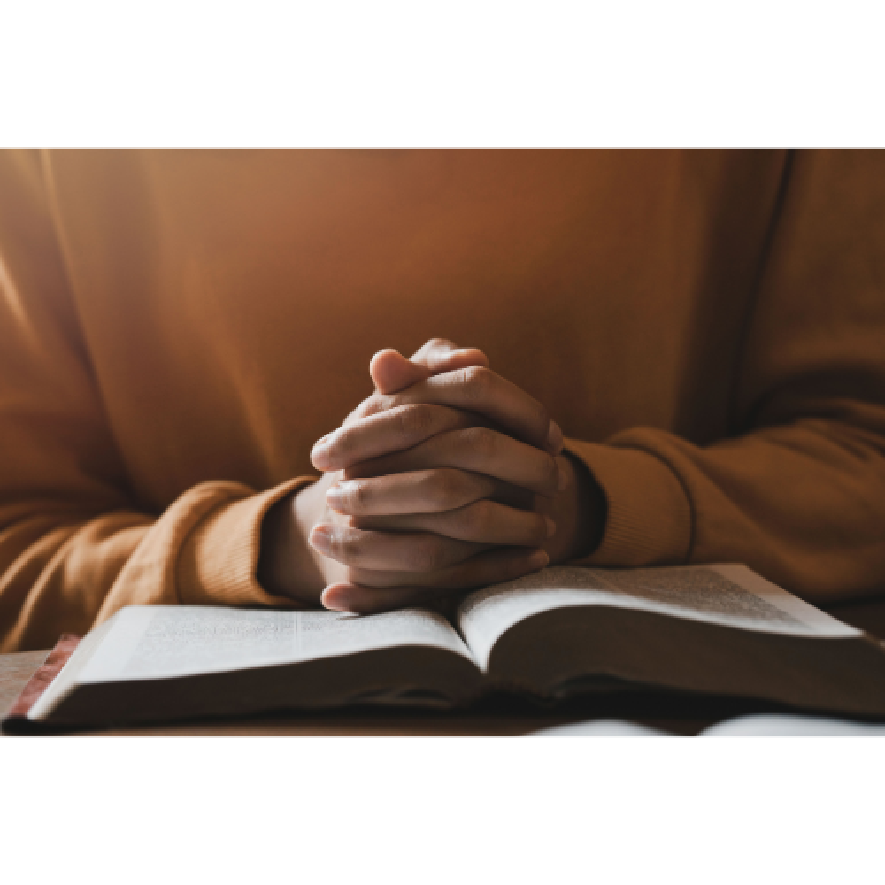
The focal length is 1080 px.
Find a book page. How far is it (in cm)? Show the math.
Pixel: (252, 639)
Endpoints: (92, 657), (450, 629)
Span in the image = √((450 − 92)² + (657 − 629)²) = 359 px
Actual span ≈ 13.5 cm
Depth = focal length × actual span / span in the image = 1080 × 13.5 / 359 = 40.6 cm
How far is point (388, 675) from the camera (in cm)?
38.4
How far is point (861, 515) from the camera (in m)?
0.571
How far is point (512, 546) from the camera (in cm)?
47.5
